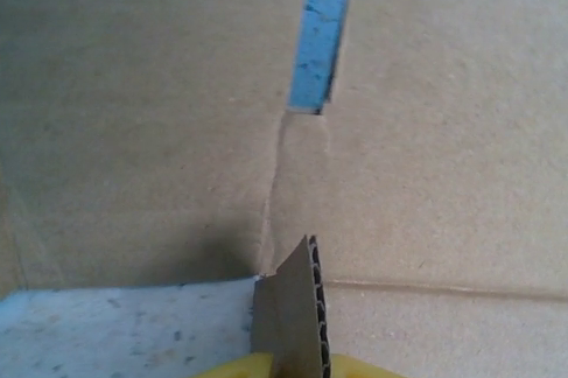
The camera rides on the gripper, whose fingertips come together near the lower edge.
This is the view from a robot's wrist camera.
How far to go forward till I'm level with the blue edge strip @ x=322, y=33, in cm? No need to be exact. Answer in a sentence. The forward distance from the fingertips along the gripper's axis to the blue edge strip @ x=322, y=33 is 9 centimeters.
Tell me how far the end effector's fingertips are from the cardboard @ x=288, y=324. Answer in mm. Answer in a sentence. The distance separating the cardboard @ x=288, y=324 from the fingertips is 11 millimeters.
